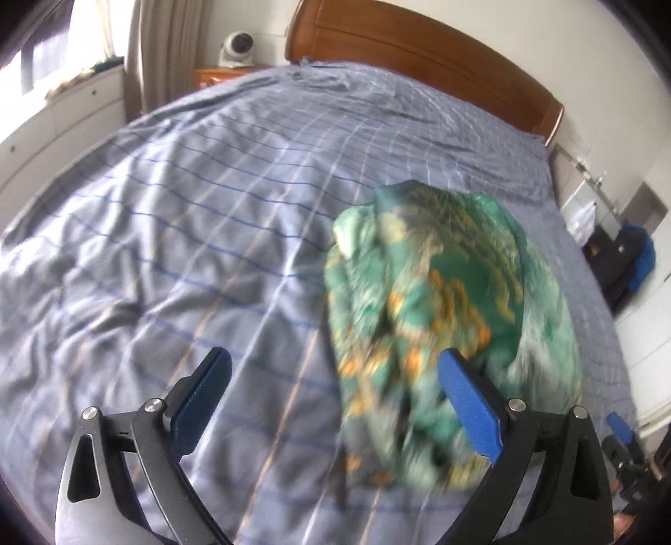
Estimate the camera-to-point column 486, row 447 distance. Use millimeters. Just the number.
57

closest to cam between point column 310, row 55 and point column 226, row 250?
point column 226, row 250

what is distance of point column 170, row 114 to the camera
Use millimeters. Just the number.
446

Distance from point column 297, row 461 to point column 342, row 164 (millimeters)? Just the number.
438

